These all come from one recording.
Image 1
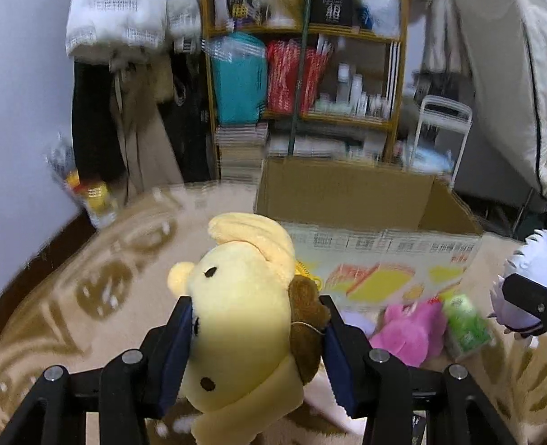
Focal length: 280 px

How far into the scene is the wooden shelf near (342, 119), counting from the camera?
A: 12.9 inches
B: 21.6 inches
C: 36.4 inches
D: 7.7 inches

C: 36.4 inches

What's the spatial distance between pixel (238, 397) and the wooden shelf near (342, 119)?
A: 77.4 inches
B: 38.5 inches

B: 38.5 inches

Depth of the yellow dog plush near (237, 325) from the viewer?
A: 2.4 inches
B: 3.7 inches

B: 3.7 inches

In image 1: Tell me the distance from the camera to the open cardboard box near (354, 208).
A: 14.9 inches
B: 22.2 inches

A: 14.9 inches

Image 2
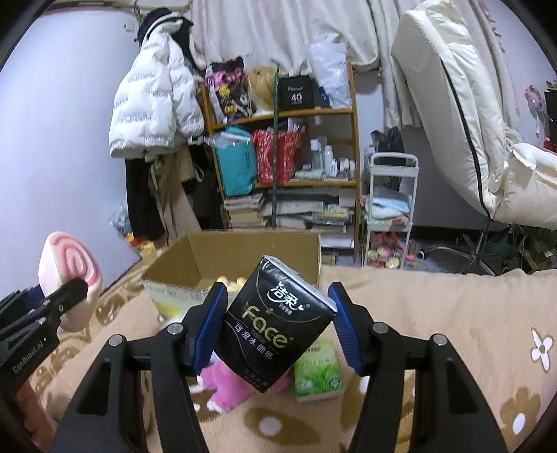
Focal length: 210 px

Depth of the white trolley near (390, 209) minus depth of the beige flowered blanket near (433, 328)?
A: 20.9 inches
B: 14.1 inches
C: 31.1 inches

A: 20.9 inches

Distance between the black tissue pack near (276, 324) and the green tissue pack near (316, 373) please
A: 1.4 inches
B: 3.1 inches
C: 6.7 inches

C: 6.7 inches

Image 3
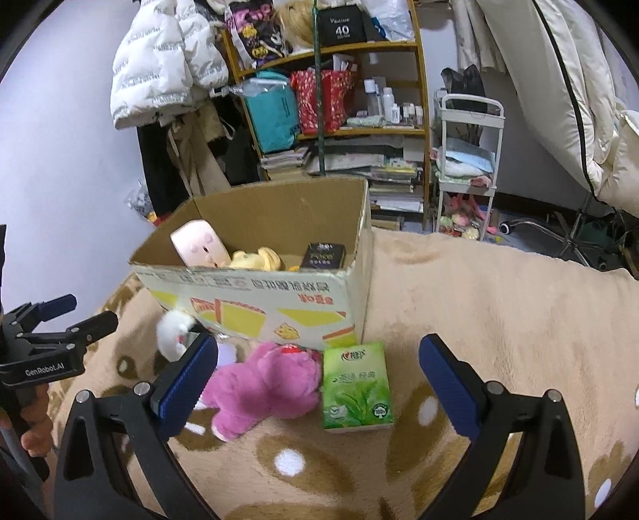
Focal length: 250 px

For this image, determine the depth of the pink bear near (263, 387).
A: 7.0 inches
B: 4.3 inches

A: 7.0 inches

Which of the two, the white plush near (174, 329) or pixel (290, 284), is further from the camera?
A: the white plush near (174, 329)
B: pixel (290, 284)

A: the white plush near (174, 329)

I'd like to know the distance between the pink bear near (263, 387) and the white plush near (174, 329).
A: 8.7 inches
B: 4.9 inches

B: 4.9 inches

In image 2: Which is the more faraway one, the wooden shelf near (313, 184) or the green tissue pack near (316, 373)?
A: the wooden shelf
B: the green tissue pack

A: the wooden shelf

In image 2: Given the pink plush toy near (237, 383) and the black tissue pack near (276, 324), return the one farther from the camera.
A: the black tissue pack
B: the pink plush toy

B: the pink plush toy

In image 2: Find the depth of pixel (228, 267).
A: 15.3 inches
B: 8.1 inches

A: 15.3 inches

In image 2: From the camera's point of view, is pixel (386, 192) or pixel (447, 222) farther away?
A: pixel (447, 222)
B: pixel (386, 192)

A: pixel (447, 222)

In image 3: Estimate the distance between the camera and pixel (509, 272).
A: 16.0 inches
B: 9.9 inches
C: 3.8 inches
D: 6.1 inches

B: 9.9 inches

